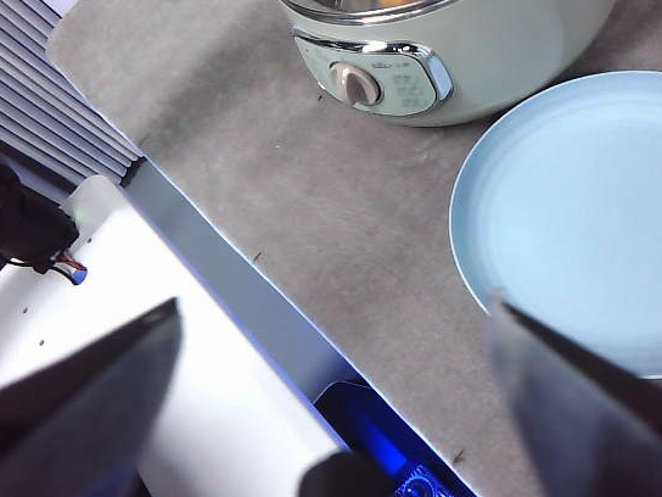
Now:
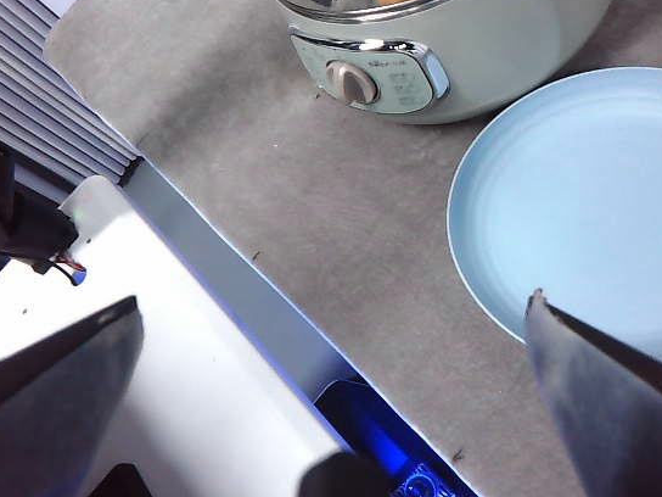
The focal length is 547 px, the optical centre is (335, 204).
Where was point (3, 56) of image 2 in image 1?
[4, 55]
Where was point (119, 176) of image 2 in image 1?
[121, 176]
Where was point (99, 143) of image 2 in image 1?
[100, 143]
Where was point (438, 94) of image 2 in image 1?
[441, 96]
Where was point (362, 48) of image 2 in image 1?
[365, 49]
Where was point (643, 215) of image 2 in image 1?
[645, 218]
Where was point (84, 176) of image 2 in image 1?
[85, 175]
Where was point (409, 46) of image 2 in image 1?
[412, 48]
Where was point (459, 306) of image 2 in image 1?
[460, 308]
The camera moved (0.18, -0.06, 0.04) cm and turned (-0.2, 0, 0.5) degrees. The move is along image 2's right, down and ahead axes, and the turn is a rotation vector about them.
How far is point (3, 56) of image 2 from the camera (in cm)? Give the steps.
Match in image 1: (4, 55)
Lens distortion: small
Corrected for the turn = (4, 55) rotated by (0.2, 0, -0.5) degrees = (2, 56)
Shift in x = 2 − 3 = -1 px, too small to triangulate
Estimated depth ≈ 132.1 cm
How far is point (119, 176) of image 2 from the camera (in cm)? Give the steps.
Match in image 1: (121, 176)
Lens distortion: small
Corrected for the turn = (121, 176) rotated by (0.2, 0, -0.5) degrees = (121, 176)
Shift in x = 121 − 119 = 2 px, too small to triangulate
Estimated depth ≈ 166.9 cm
